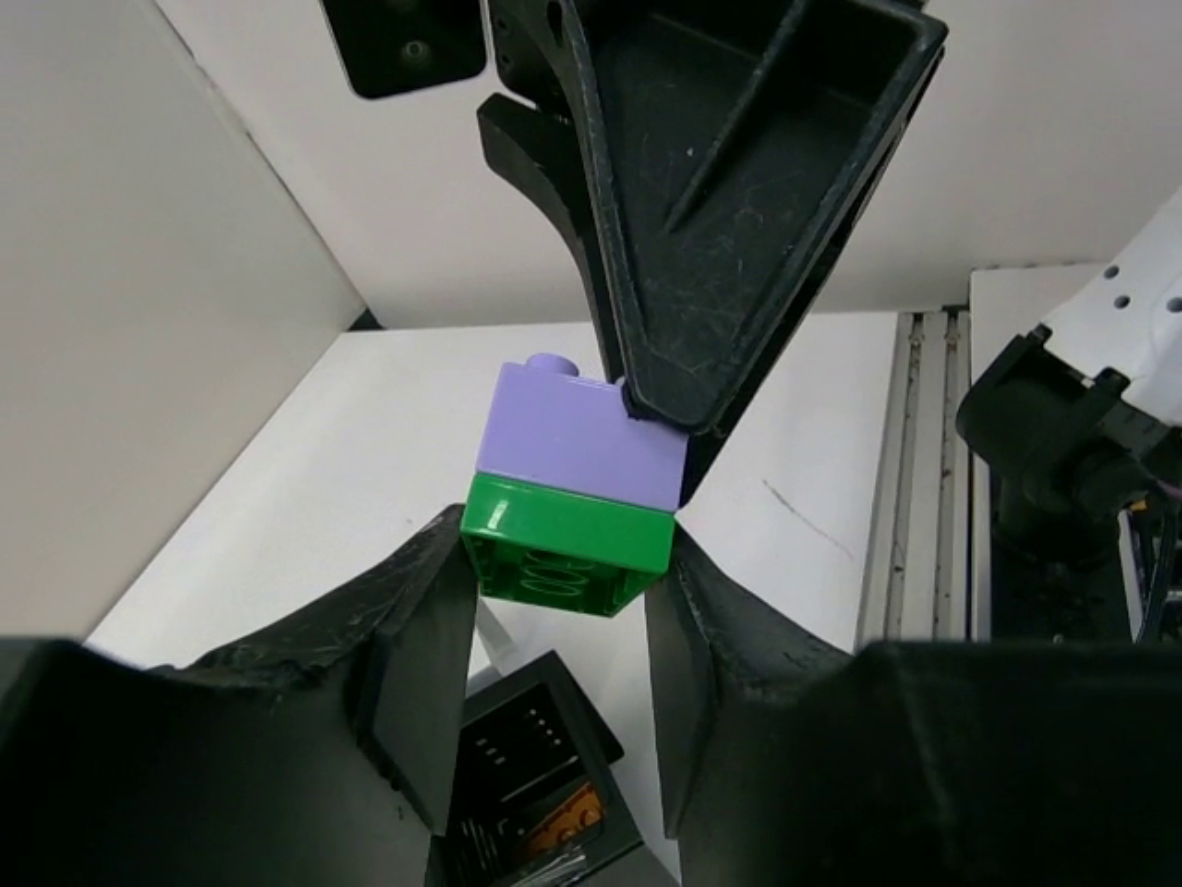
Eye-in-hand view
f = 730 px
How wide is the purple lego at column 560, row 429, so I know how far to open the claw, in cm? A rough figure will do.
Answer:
2 centimetres
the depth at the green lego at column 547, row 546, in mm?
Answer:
109 millimetres
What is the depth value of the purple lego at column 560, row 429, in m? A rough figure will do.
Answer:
0.11 metres
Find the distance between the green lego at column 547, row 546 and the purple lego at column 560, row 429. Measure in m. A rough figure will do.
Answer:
0.02 metres
